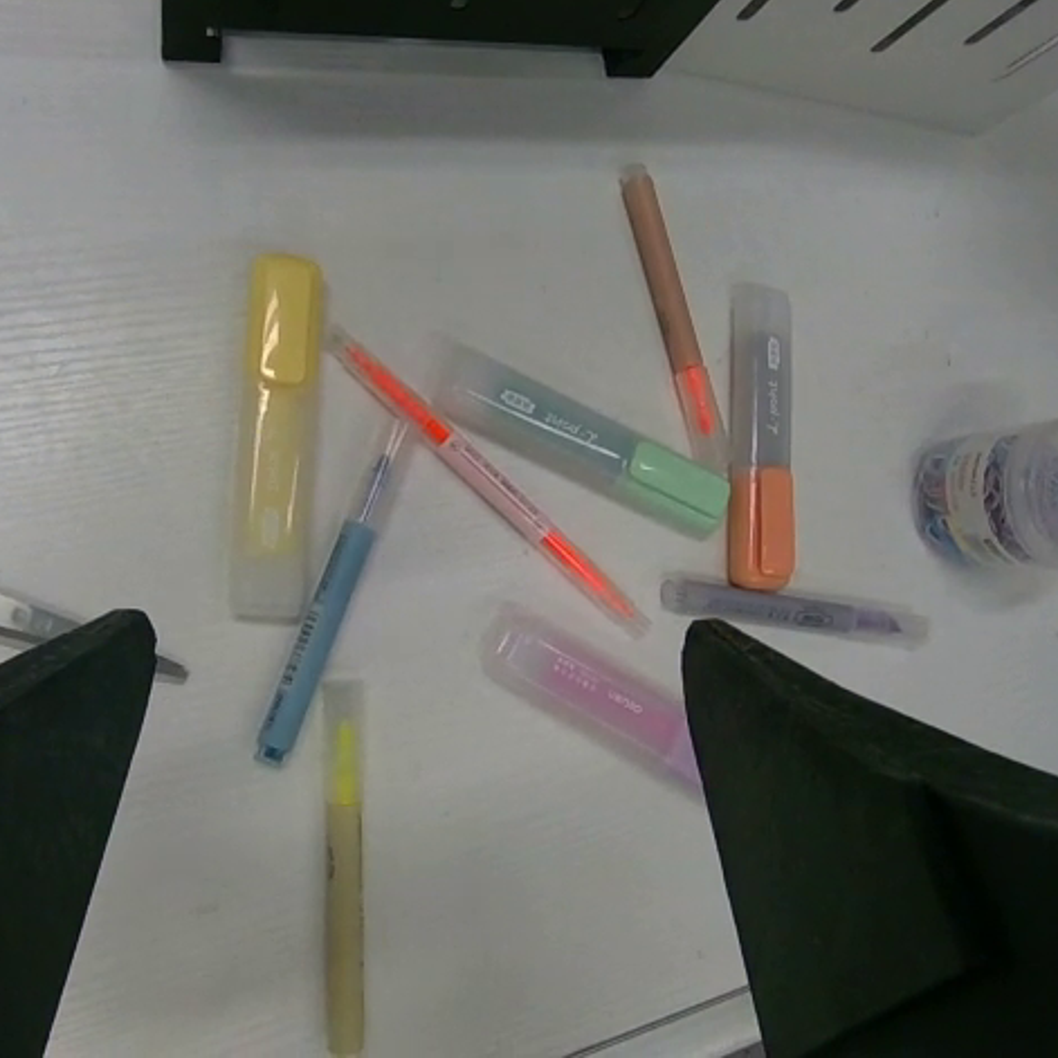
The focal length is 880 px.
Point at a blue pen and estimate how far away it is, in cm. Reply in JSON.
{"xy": [326, 609], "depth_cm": 28.0}
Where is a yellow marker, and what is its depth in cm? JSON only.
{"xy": [286, 288], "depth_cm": 27.8}
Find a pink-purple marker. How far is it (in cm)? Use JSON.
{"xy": [535, 659], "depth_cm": 29.6}
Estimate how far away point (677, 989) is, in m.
0.310
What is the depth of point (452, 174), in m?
0.317
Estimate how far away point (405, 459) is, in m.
0.300
